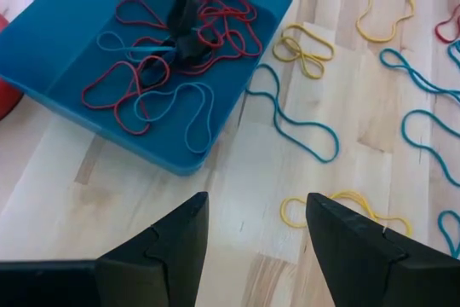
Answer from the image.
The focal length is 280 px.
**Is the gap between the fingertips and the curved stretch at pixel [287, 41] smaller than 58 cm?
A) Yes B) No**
A

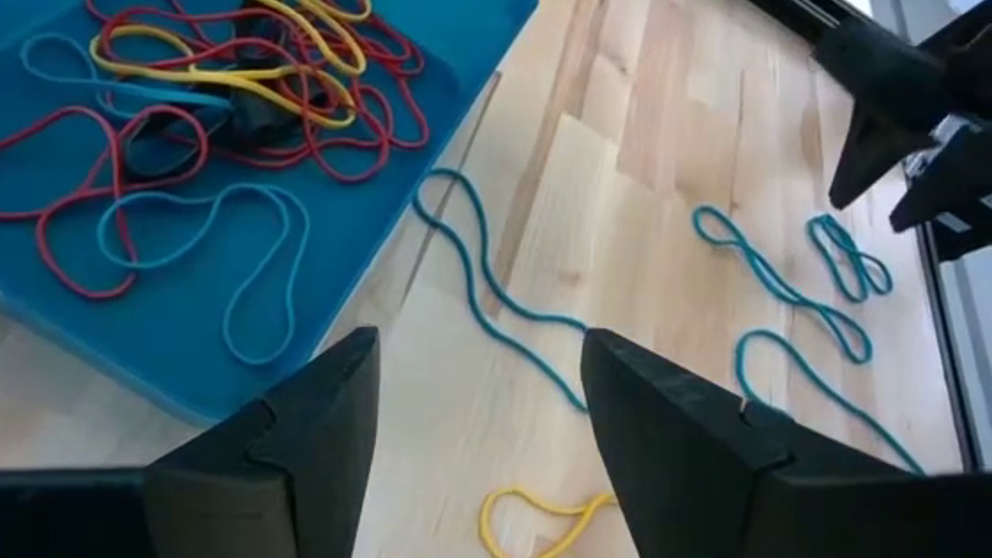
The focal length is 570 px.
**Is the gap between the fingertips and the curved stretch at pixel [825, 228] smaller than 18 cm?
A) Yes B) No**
B

